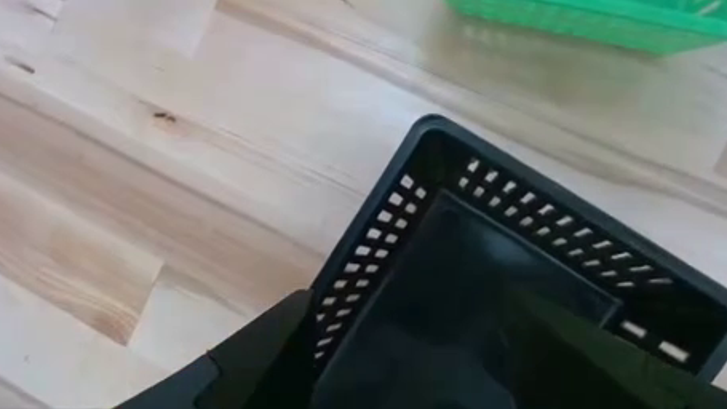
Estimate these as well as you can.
Straight-line distance, the spot at pixel (47, 286) to the black basket at (550, 277): 22.6 centimetres.
The camera sees the black basket at (550, 277) at a depth of 20.4 centimetres.
By my estimate, the spot at pixel (47, 286) is 24.2 centimetres from the camera.
Along the camera's viewing axis, the spot at pixel (577, 242) is 17.5 centimetres out.
Seen from the camera, the spot at pixel (719, 197) lies at a depth of 19.7 centimetres.
